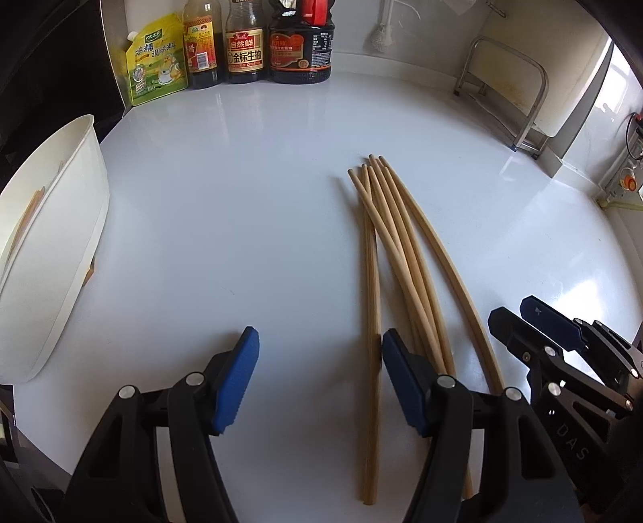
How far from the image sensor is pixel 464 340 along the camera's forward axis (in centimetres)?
13.1

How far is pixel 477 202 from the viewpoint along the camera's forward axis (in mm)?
194

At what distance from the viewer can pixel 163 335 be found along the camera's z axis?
12.0 centimetres

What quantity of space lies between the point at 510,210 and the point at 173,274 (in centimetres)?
31.0

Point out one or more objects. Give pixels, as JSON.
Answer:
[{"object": "white oval plastic tub", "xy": [60, 241]}, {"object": "yellow-green seasoning pouch", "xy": [156, 60]}]

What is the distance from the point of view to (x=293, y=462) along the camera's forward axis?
0.311ft

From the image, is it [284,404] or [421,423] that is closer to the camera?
[421,423]

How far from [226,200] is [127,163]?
0.550ft

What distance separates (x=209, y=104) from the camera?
0.261 meters

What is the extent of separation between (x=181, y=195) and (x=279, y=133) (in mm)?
116

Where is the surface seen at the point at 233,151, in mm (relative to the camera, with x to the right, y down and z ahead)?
(-83, -112, 202)

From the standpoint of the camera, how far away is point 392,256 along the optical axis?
0.489 ft

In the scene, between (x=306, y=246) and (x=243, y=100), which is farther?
(x=243, y=100)

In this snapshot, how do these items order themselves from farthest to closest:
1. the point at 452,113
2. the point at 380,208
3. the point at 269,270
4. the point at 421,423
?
the point at 452,113 → the point at 380,208 → the point at 269,270 → the point at 421,423

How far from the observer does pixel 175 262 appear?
0.470 ft

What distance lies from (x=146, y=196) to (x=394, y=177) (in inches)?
8.60

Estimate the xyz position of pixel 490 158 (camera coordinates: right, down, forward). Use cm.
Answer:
(22.5, -14.8, 24.5)

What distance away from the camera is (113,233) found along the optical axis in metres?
0.151
